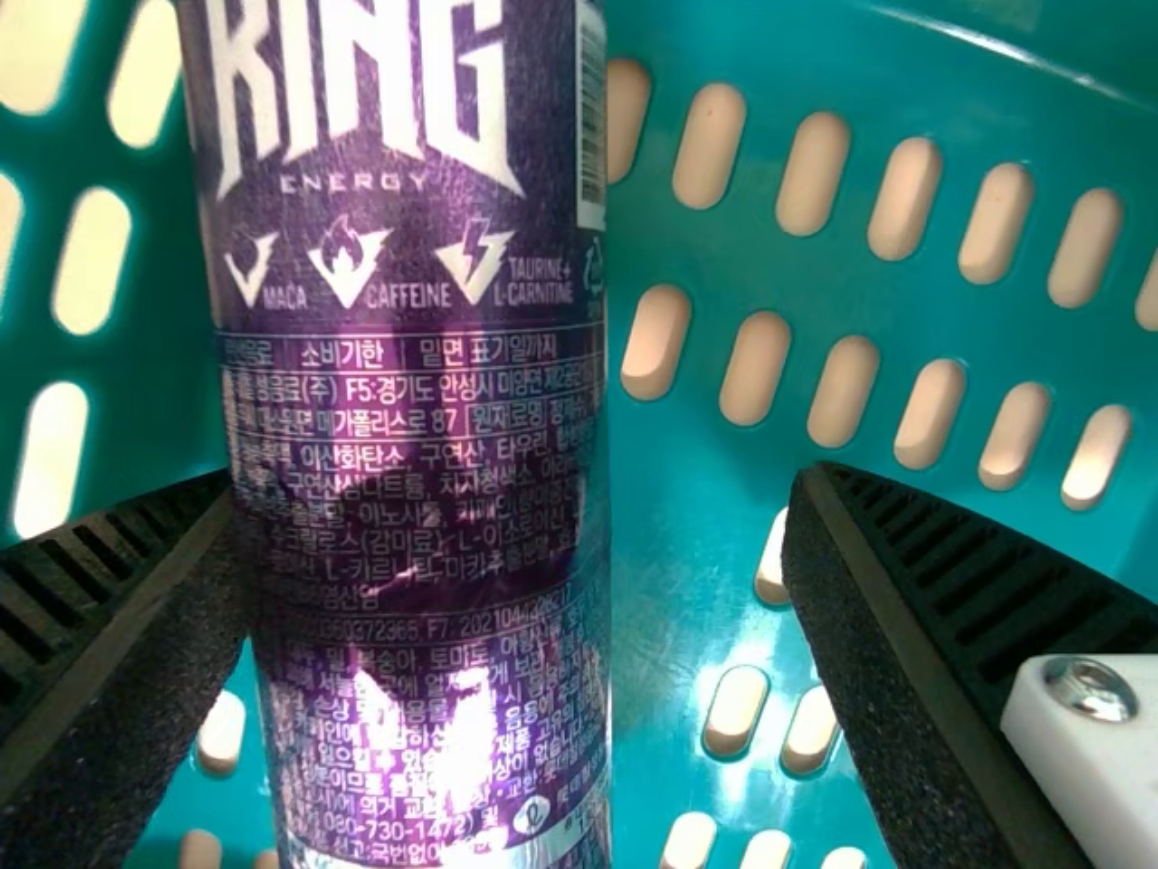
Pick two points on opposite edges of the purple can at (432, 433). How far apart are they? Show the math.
Real size ≈ 5.0 cm
Opposite edges: (228, 435), (604, 432)
Size in the image = √((604 − 228)² + (435 − 432)²) = 376 px
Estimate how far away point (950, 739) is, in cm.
6.5
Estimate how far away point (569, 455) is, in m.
0.093
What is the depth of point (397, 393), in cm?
8.2
